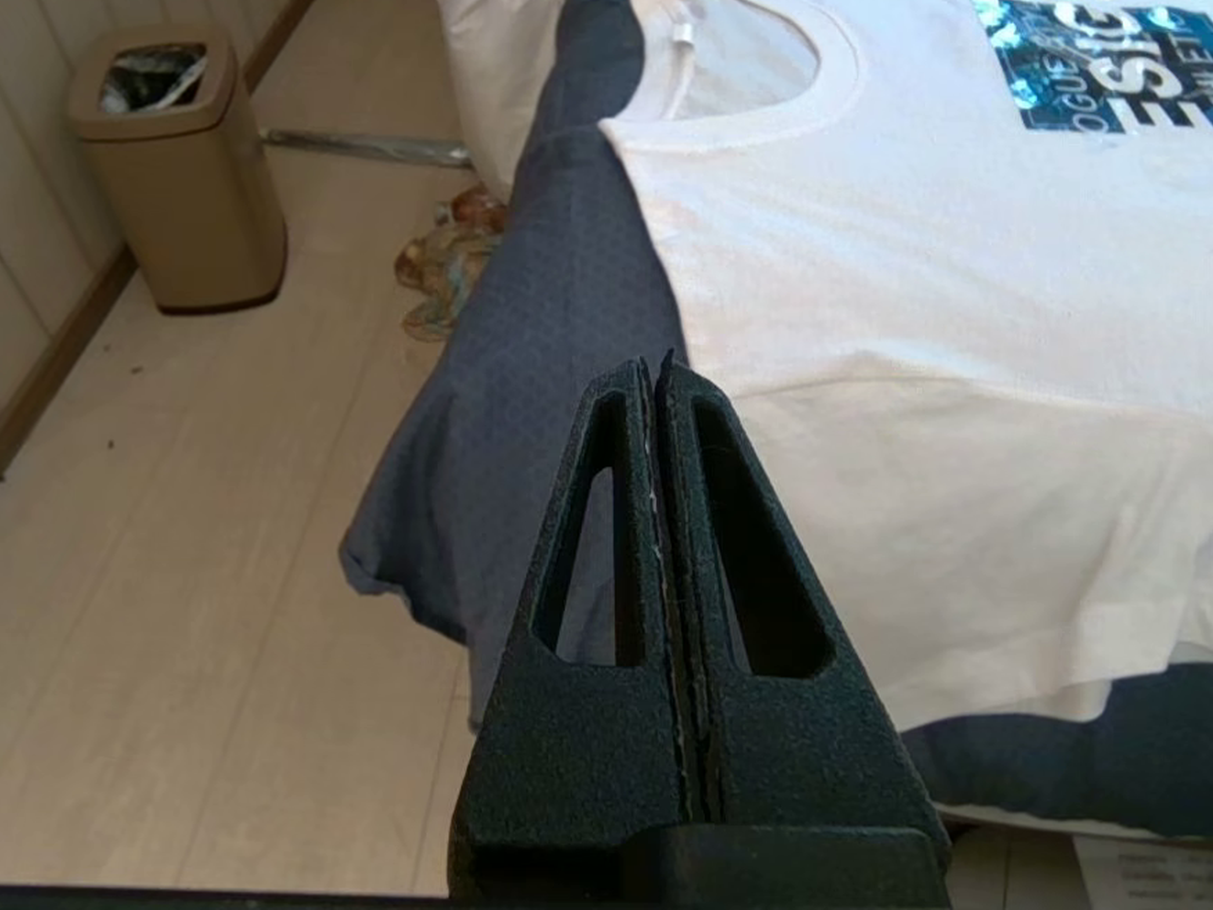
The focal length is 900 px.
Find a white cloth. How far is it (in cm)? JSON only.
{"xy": [1077, 346], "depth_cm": 35.9}
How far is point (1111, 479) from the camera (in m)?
0.35
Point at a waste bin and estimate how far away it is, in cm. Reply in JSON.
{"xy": [161, 118], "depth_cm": 113.1}
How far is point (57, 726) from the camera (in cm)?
105.8
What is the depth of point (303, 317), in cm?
142.0
